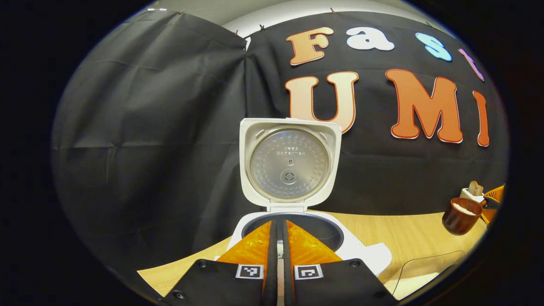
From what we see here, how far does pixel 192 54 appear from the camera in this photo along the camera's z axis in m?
0.61

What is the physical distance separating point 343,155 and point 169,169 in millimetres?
703

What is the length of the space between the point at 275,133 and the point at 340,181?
38.6cm

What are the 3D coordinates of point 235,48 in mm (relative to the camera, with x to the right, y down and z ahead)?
(-290, -907, 896)

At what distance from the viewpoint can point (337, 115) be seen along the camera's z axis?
1.756ft

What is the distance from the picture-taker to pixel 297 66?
0.65m

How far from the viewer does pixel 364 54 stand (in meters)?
0.42

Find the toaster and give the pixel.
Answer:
(473, 191)

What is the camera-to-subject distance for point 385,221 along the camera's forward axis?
431 millimetres

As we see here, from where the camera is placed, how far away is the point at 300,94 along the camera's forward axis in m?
0.64

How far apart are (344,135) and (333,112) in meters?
0.11

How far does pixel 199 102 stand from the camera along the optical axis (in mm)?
661

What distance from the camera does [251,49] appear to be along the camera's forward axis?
3.066ft

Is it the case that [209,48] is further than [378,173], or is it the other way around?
[209,48]

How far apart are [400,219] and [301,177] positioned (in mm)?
515

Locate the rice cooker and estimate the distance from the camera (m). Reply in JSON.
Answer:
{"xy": [288, 205], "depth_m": 0.372}

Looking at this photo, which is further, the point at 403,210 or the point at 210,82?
the point at 210,82

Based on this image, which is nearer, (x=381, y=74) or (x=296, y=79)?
(x=381, y=74)

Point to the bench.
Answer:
[403, 232]

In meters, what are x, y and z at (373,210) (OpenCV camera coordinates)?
(0.424, 0.271, 0.497)
